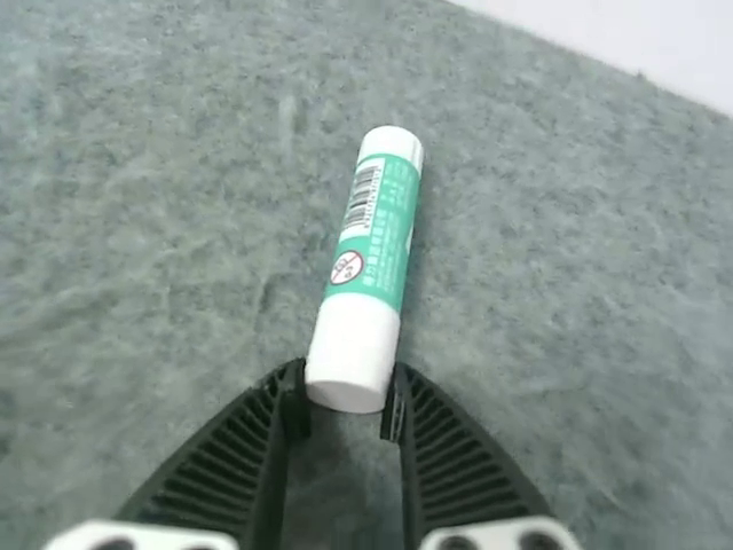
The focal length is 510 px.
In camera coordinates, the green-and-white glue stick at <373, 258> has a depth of 15.3 cm.
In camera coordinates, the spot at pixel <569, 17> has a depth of 29.2 cm.
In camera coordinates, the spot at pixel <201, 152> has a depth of 20.2 cm.
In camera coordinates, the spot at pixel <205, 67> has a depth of 22.9 cm.
